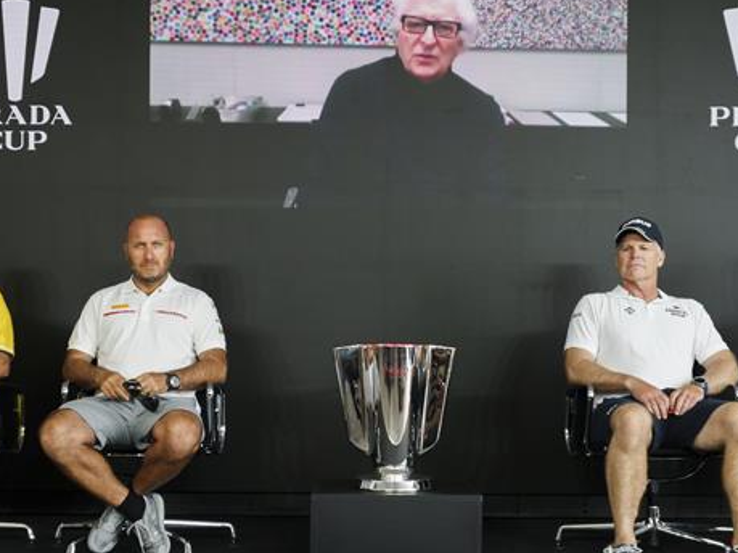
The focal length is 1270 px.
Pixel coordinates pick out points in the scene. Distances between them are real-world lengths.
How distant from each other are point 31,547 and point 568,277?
2304 millimetres

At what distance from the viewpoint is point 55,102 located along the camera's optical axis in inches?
210

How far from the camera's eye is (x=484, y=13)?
5.22 meters

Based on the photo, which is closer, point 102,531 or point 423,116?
point 102,531

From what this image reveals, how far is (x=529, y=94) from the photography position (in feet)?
17.0

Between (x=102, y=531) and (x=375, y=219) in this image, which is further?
(x=375, y=219)

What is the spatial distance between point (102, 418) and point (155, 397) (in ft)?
0.62

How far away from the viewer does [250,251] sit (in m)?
5.25

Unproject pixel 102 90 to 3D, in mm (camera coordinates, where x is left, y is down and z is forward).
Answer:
(1103, -770, 5316)

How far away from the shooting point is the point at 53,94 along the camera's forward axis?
533 centimetres

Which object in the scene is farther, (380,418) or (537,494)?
(537,494)

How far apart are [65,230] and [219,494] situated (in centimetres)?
126

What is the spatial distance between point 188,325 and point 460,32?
167cm

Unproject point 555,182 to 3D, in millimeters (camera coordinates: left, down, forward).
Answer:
(-767, -387, 5184)

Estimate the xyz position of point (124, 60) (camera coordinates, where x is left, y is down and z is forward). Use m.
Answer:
(1.01, -0.89, 5.30)

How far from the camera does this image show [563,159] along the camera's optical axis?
5.18m

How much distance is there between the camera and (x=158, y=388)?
14.4 feet

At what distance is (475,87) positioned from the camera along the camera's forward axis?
5.21m

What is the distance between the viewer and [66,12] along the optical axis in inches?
210

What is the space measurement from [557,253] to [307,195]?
105cm

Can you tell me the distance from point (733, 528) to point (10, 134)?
3.28m
